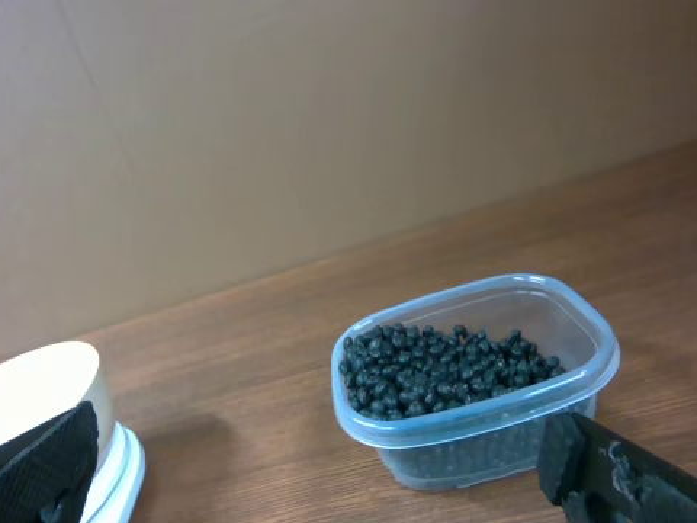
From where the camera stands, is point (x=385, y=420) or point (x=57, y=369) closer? Point (x=385, y=420).
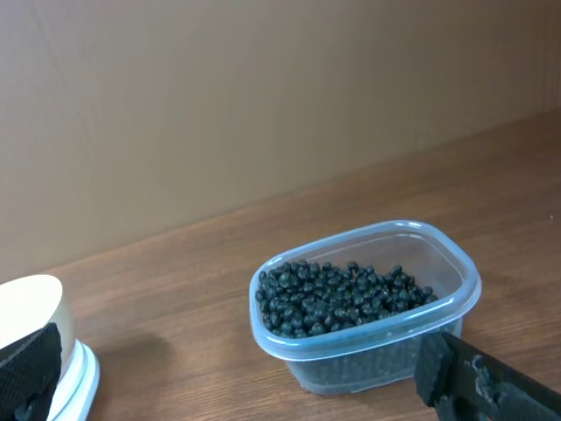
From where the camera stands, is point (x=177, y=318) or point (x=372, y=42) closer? Point (x=177, y=318).
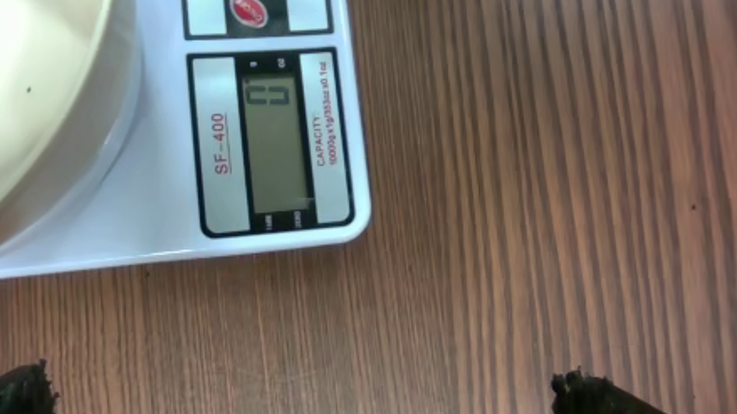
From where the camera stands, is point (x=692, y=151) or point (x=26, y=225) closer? Point (x=26, y=225).
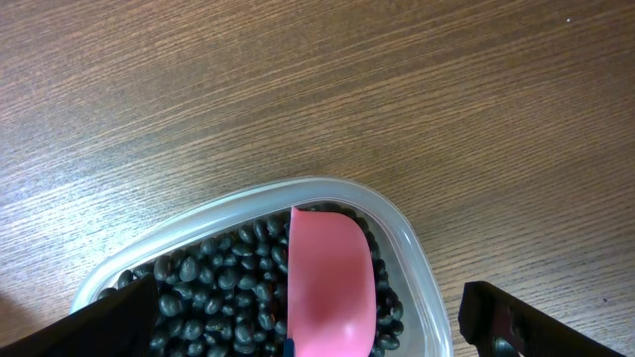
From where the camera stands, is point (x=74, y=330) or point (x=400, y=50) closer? Point (x=74, y=330).
